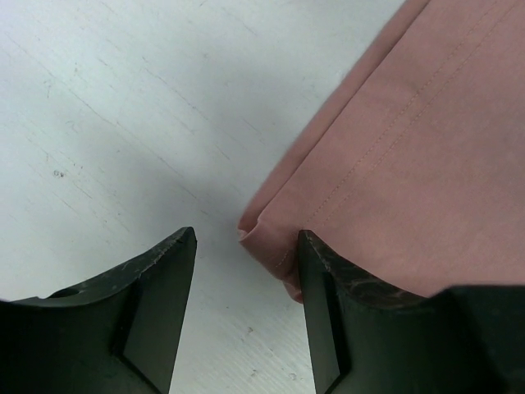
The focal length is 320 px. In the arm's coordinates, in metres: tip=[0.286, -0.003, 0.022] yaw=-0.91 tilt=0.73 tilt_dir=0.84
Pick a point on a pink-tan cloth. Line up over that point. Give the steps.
Pink-tan cloth: pixel (404, 172)
Spot straight below the gripper: (248, 230)
Offset right in the image ≈ 0.070 m
Offset up in the image ≈ 0.029 m
Image right, in the arm's axes = (cos(yaw), sin(yaw)) = (cos(-0.91), sin(-0.91)) = (0.614, -0.790)
Image up, in the arm's axes = (-sin(yaw), cos(yaw)) = (0.790, 0.614)
Move = offset right × image right + offset up × image up = 0.070 × (0.614, -0.790) + 0.029 × (0.790, 0.614) = (0.066, -0.037) m
Target = tip + move = (0.286, -0.003) + (0.066, -0.037) = (0.352, -0.040) m
Distance to move = √(0.066² + (-0.037)²) = 0.076 m
Lined up already (within 0.02 m)? 0.076 ≥ 0.02, so no
